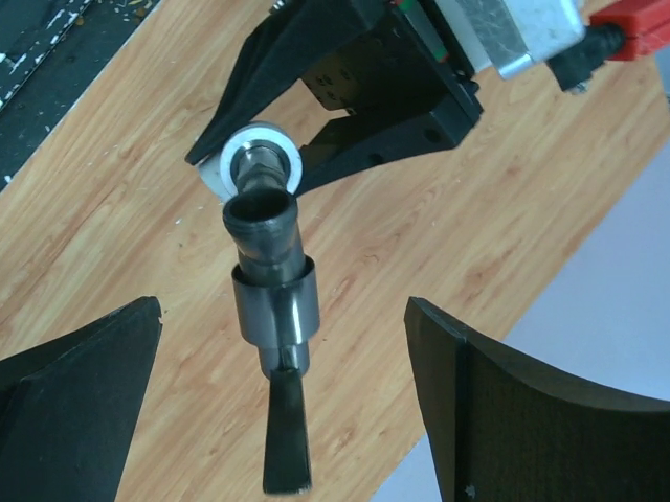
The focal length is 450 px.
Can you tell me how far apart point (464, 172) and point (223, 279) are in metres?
0.34

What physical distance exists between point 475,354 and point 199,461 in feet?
1.87

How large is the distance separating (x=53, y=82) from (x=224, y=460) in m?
0.49

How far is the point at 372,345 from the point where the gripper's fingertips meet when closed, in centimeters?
51.3

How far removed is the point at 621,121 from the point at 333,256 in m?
0.52

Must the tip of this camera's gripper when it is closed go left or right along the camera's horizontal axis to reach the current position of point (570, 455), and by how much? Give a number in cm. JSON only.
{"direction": "right", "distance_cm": 4.9}

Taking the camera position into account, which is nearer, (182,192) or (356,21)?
(356,21)

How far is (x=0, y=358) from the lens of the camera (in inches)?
15.96

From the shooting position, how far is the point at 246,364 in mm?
549

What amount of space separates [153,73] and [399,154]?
288 mm

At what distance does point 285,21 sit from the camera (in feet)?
0.62

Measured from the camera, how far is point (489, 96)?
0.59m

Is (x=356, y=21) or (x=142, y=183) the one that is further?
(x=142, y=183)

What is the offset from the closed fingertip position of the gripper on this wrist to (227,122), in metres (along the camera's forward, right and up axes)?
(0.059, -0.033, 0.079)

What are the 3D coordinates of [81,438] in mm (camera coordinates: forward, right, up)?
(92, -55, -40)

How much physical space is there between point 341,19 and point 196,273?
0.36 metres

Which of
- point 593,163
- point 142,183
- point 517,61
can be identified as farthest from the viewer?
point 593,163

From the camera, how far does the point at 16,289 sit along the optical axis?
39.3cm

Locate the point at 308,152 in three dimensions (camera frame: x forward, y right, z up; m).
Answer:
(0.247, -0.015, 0.054)

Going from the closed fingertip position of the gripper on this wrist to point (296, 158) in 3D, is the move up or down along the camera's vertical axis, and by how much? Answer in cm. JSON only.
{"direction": "up", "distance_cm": 6.2}

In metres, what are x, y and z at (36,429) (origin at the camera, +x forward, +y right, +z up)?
(0.076, -0.054, -0.032)

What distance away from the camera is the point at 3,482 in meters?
0.07

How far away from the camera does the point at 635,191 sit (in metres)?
0.80

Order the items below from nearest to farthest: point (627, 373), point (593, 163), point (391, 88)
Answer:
point (391, 88) → point (627, 373) → point (593, 163)

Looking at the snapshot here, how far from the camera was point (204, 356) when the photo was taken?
1.692ft

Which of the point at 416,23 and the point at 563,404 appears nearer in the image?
the point at 563,404

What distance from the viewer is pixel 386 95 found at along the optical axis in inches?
8.26
